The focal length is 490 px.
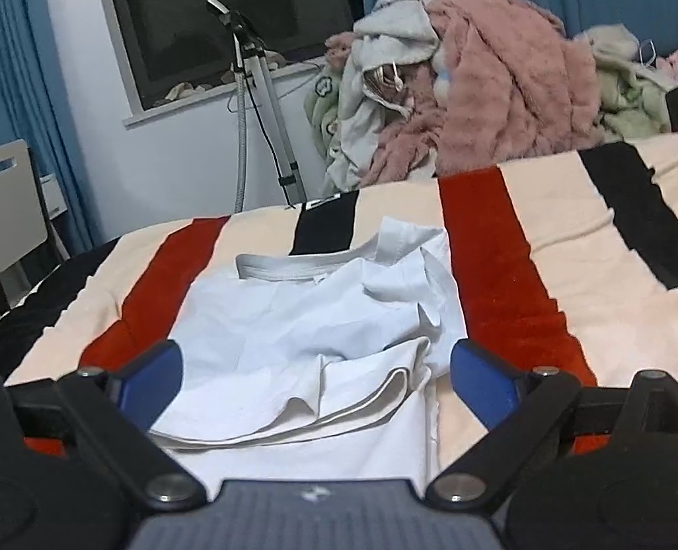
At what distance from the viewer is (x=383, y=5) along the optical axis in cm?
130.1

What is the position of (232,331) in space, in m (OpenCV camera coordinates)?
(-0.094, 0.051, 0.427)

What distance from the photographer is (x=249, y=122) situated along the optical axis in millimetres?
1561

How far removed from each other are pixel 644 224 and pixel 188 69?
5.775 ft

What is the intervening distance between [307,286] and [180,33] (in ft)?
5.404

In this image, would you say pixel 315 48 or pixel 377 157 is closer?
pixel 377 157

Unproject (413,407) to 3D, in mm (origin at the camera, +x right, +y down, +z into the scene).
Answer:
(45, 79, 285)

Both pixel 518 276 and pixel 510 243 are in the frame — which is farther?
pixel 510 243

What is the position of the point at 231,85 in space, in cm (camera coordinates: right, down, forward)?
(-39.3, -69.2, 168.0)

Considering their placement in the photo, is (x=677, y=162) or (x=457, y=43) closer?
(x=677, y=162)

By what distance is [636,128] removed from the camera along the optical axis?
3.493 feet

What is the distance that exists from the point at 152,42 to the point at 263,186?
77.9cm

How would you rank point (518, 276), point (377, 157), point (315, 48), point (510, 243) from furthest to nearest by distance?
point (315, 48)
point (377, 157)
point (510, 243)
point (518, 276)

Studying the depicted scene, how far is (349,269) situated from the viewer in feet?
1.437

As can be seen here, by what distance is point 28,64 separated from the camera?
1.561 m

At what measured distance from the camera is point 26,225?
4.267 ft

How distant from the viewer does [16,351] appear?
477 millimetres

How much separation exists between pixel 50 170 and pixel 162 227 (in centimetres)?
137.9

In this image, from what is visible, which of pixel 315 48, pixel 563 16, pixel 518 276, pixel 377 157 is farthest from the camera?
pixel 315 48

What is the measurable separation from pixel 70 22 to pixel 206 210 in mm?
997

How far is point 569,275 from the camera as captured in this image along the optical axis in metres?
0.426

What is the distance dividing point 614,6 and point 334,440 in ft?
6.004

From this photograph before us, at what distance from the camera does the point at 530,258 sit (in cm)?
46.2
